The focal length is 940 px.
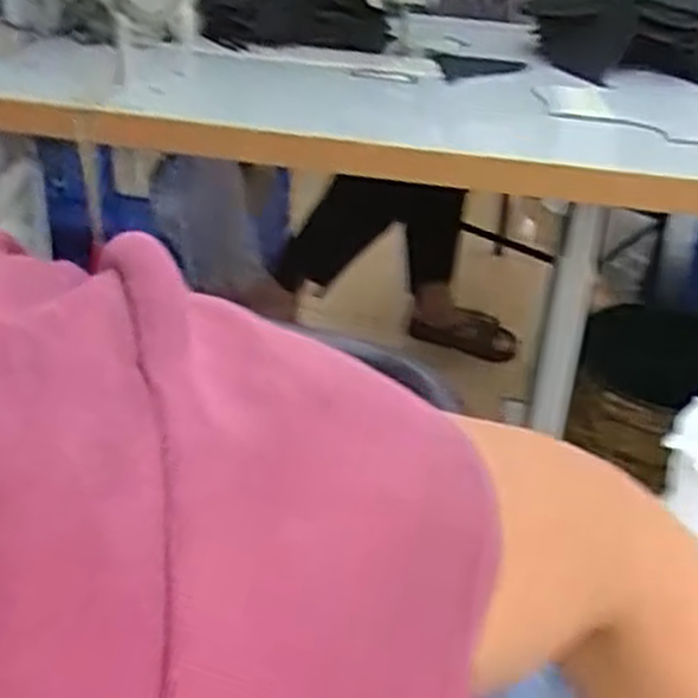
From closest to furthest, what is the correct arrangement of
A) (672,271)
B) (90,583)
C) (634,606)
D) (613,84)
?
(90,583) < (634,606) < (613,84) < (672,271)

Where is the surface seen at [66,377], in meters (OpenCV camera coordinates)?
(-0.037, 0.004, 0.126)

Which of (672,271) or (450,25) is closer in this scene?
(450,25)

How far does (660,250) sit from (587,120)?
94.2 cm

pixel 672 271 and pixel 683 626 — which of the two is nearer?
pixel 683 626

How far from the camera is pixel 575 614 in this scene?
0.283 meters

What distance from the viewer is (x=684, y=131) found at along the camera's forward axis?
3.003 feet

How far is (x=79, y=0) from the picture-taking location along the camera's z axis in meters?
1.106

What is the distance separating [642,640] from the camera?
29.7cm

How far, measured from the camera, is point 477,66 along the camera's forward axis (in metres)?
1.093

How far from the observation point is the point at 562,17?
1.118m

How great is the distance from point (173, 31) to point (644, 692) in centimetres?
101.3

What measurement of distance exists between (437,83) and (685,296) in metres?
1.030

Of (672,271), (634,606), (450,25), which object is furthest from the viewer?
(672,271)

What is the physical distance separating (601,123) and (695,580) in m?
0.758

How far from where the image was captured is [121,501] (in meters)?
0.118

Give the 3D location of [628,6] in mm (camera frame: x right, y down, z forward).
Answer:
(335, -410, 1080)

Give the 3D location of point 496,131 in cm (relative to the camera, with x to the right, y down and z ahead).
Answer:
(17.1, -25.2, 106.4)

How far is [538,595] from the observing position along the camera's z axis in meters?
0.263

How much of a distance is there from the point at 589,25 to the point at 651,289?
91.4 centimetres

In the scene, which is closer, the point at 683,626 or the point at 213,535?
the point at 213,535

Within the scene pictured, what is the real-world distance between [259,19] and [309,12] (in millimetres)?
68

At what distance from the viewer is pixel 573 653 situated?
31.8 centimetres
